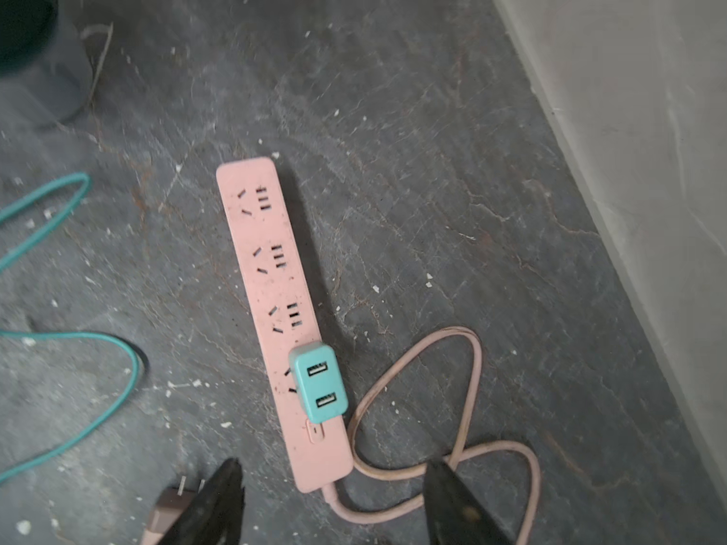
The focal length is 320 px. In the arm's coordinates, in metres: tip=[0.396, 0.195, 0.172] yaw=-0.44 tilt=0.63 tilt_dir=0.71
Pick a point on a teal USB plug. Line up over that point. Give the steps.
Teal USB plug: pixel (313, 361)
Where the gripper would land: (285, 386)
Error right in the image ≈ 0.010 m
Error up in the image ≈ 0.020 m
Image right, in the arm's axes = (cos(yaw), sin(yaw)) = (cos(-0.44), sin(-0.44)) = (0.905, -0.426)
Image up, in the arm's axes = (-sin(yaw), cos(yaw)) = (0.426, 0.905)
Move = error right * image right + error up * image up = 0.010 * (0.905, -0.426) + 0.020 * (0.426, 0.905) = (0.018, 0.014) m
Target = tip + move = (0.396, 0.195) + (0.018, 0.014) = (0.414, 0.209) m
Length of the move = sqrt(0.018^2 + 0.014^2) = 0.023 m
Already lined up (within 0.02 m)? 0.023 >= 0.02, so no
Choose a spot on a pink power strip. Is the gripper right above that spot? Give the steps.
Pink power strip: pixel (249, 183)
Where the gripper would land: (285, 386)
Error right in the image ≈ -0.030 m
Error up in the image ≈ 0.136 m
Image right, in the arm's axes = (cos(yaw), sin(yaw)) = (cos(-0.44), sin(-0.44)) = (0.905, -0.426)
Image up, in the arm's axes = (-sin(yaw), cos(yaw)) = (0.426, 0.905)
Move = error right * image right + error up * image up = -0.030 * (0.905, -0.426) + 0.136 * (0.426, 0.905) = (0.031, 0.136) m
Target = tip + move = (0.396, 0.195) + (0.031, 0.136) = (0.427, 0.331) m
Length of the move = sqrt(0.031^2 + 0.136^2) = 0.139 m
Lined up (within 0.02 m)? 0.139 >= 0.02, so no
